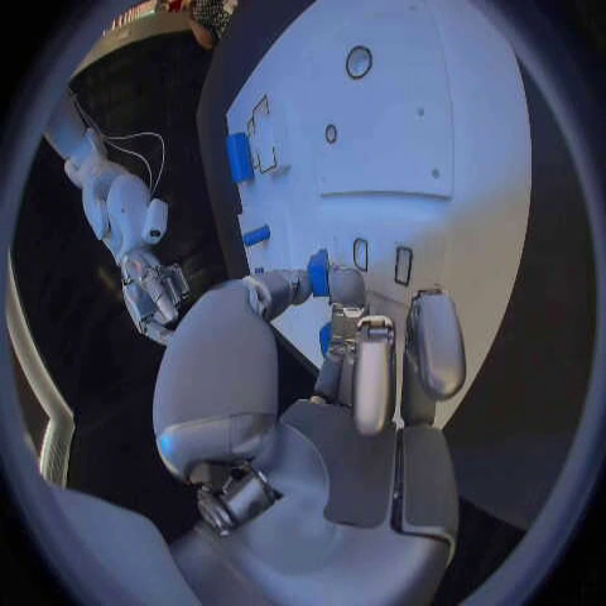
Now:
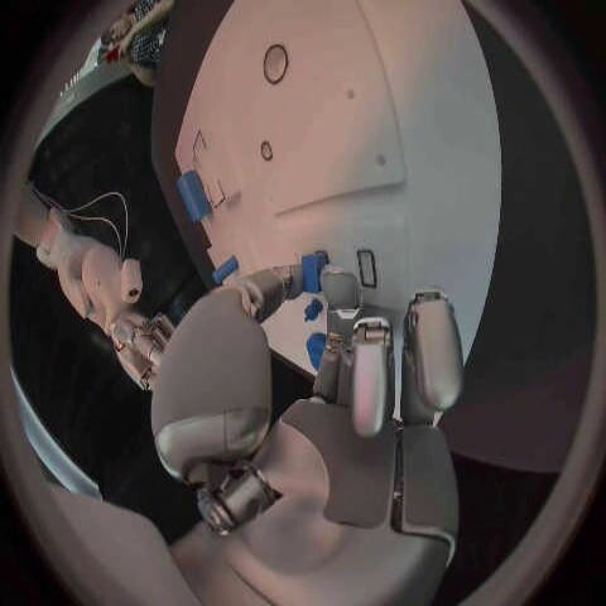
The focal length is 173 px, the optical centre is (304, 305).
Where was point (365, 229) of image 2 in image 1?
[408, 229]
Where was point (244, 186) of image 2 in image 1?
[296, 161]
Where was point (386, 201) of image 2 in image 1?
[432, 210]
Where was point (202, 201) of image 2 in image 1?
[246, 165]
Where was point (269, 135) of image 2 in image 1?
[337, 121]
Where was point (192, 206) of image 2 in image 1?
[235, 167]
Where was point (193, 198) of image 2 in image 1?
[239, 159]
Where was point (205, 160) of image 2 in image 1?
[264, 125]
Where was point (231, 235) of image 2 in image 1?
[269, 205]
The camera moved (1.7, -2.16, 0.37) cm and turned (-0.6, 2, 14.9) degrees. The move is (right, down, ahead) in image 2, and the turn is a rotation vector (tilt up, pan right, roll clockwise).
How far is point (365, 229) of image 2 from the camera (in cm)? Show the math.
Match in image 1: (408, 229)
Lens distortion: too large to triangulate
Depth by eye ~ 10.3 cm
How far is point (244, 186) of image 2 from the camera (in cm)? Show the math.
Match in image 1: (296, 161)
Lens distortion: too large to triangulate
Depth by eye ~ 16.0 cm
